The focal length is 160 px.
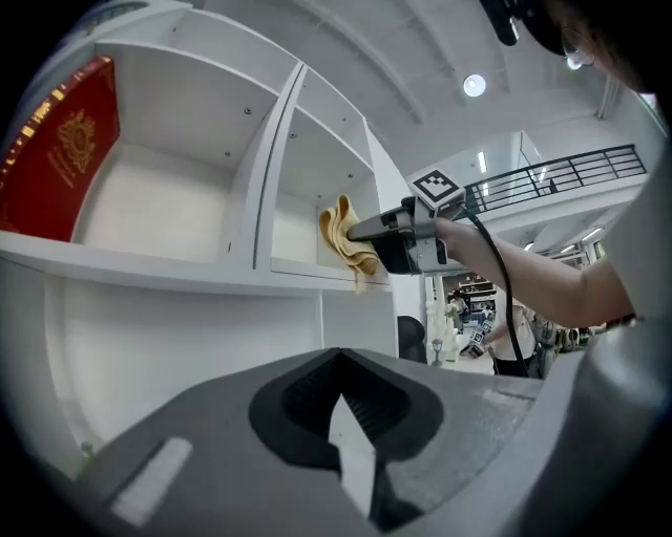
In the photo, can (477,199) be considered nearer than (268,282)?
No

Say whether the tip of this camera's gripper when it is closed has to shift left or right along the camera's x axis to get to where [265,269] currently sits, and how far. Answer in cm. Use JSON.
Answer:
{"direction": "left", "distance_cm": 7.8}

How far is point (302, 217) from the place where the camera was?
0.50 meters

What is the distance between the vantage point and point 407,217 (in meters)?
0.22

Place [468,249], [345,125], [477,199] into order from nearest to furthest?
1. [468,249]
2. [345,125]
3. [477,199]

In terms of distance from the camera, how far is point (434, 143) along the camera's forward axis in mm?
2816

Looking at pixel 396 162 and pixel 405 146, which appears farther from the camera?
pixel 396 162

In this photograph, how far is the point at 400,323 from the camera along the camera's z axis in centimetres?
73.2

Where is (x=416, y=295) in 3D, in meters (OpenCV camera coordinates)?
(0.569, 0.187, 1.068)

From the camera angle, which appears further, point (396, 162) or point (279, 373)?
point (396, 162)

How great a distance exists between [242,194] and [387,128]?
401.3 centimetres

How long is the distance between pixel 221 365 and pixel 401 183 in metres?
1.80

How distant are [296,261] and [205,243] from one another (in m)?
0.27

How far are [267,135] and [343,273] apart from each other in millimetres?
220

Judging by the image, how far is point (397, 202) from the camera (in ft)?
3.75

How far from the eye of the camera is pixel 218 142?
0.24 m

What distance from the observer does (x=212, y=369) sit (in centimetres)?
25.6

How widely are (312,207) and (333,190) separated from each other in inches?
4.27

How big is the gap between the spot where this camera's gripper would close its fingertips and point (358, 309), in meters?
0.29

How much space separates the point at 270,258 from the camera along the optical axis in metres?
0.15

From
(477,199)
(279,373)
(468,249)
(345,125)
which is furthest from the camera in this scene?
(477,199)

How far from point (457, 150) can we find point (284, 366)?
5161mm

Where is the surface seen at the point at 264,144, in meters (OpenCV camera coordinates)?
(-0.093, -0.159, 0.158)

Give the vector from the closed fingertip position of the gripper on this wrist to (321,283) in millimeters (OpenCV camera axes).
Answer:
(-27, -36, 84)

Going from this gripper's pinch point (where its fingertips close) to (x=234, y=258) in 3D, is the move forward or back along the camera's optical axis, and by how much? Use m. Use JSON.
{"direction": "forward", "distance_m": 0.031}

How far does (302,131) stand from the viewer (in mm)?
258

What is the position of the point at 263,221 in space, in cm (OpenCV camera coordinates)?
(-7.6, -4.9, 14.9)
